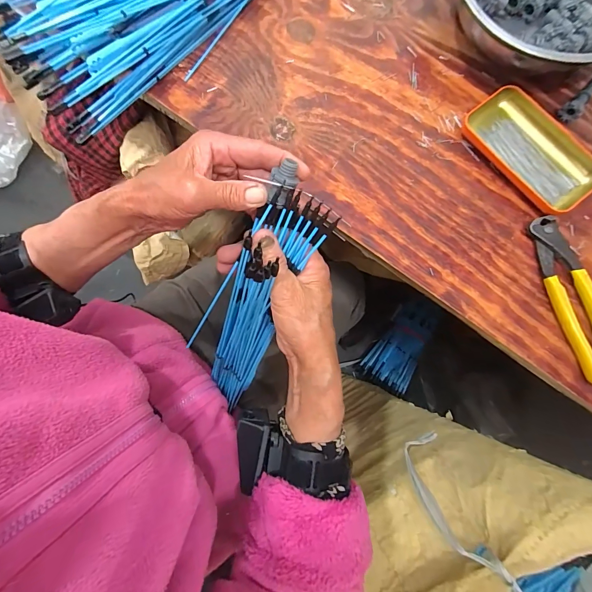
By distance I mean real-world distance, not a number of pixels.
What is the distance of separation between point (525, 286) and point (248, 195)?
0.982 feet

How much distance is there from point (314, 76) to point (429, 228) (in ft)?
0.748

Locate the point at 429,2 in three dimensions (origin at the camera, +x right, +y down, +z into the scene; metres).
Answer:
(0.170, -0.376, 0.420)

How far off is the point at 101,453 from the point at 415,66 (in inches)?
19.60

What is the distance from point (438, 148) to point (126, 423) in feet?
1.343

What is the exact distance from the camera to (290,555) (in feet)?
0.836

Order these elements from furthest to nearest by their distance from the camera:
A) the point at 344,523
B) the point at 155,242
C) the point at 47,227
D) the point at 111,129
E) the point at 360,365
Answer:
the point at 360,365
the point at 155,242
the point at 111,129
the point at 47,227
the point at 344,523

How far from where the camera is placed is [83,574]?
15.3cm

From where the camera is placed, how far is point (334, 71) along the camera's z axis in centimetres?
39.3

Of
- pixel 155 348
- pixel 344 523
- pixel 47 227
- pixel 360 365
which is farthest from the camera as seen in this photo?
pixel 360 365

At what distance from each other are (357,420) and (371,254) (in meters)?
0.483

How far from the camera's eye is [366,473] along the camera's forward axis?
1.752 ft

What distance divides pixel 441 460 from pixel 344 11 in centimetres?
61.7

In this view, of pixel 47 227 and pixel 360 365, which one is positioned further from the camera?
pixel 360 365

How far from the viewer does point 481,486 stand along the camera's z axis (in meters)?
0.426

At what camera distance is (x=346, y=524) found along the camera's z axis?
26.1 cm

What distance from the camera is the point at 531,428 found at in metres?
0.843

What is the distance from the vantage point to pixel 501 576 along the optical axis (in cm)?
36.5

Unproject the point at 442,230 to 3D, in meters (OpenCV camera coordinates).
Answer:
(0.157, -0.071, 0.361)

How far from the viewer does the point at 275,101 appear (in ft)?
1.267

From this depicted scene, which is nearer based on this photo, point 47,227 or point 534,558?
point 47,227

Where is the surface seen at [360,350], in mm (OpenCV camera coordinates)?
(200, 169, 1052)

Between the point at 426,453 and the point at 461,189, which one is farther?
the point at 426,453
